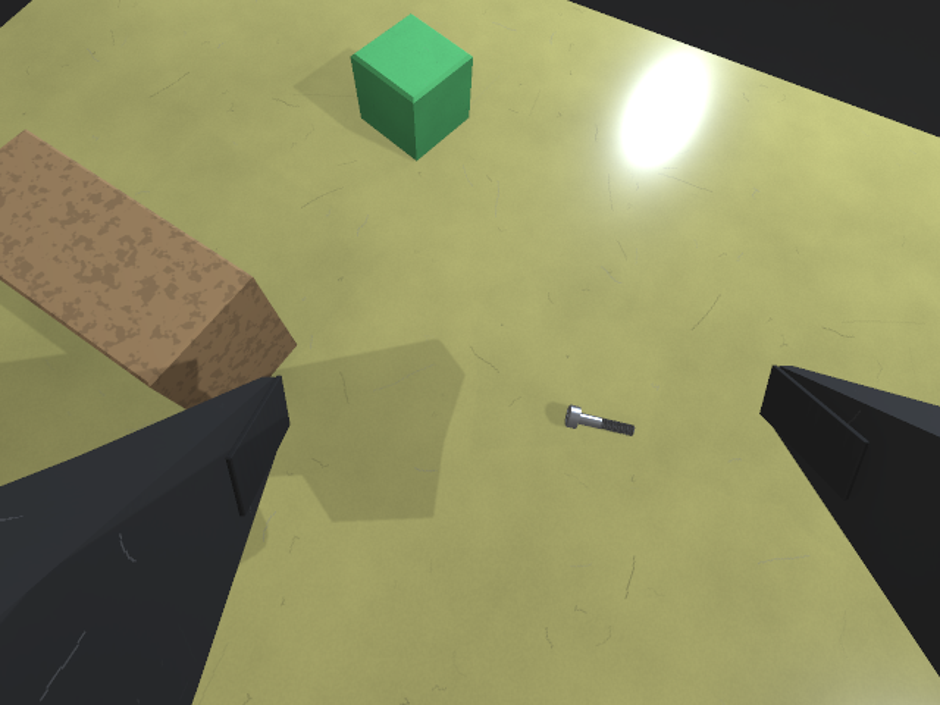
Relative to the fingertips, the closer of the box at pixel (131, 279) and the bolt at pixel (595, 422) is the bolt.
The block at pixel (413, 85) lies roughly 5.3 inches from the fingertips.
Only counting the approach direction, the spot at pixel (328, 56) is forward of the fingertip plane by 6.9 inches.
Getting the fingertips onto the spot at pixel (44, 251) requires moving 4.8 inches left, 0.8 inches up and 1.8 inches forward.
